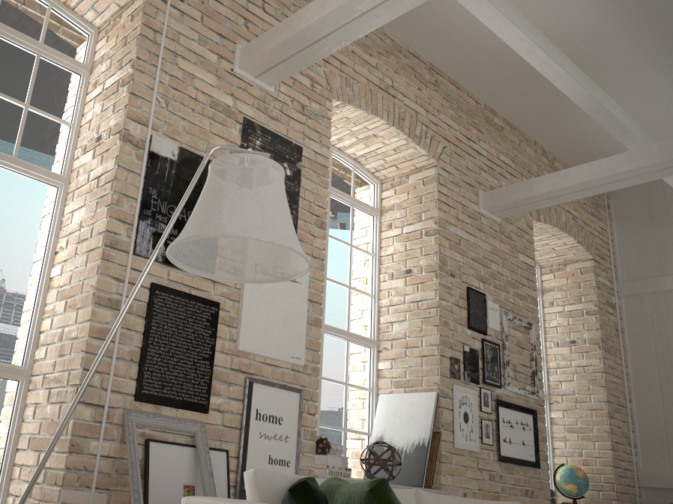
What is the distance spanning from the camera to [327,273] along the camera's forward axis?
6.02 meters

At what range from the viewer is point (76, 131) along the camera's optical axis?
14.1 feet

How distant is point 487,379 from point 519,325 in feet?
2.94

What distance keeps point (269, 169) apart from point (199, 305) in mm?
2103

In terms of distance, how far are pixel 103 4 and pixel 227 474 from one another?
3.19m

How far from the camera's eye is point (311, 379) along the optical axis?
461 cm

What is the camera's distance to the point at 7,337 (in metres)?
3.74

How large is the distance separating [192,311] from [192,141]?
44.1 inches

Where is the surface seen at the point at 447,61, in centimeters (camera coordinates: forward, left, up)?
(670, -105, 185)

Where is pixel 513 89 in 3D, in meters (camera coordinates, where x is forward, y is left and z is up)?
(7.15, -1.78, 1.66)

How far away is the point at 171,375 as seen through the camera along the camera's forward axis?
3740 millimetres

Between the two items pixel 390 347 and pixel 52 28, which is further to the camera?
pixel 390 347

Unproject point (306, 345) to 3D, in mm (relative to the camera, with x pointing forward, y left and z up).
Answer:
(4641, 213, -646)

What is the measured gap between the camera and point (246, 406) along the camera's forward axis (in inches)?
162

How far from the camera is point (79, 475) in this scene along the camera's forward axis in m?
3.23

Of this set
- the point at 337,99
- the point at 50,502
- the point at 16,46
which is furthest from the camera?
the point at 337,99

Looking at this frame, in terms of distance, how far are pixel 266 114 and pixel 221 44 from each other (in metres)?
0.58

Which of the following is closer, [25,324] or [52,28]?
[25,324]

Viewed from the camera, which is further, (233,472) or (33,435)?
(233,472)

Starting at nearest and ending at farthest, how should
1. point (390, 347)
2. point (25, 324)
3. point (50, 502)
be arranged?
1. point (50, 502)
2. point (25, 324)
3. point (390, 347)

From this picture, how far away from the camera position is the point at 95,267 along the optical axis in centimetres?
357

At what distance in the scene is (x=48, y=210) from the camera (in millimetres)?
4096

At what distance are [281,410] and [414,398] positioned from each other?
1766 mm
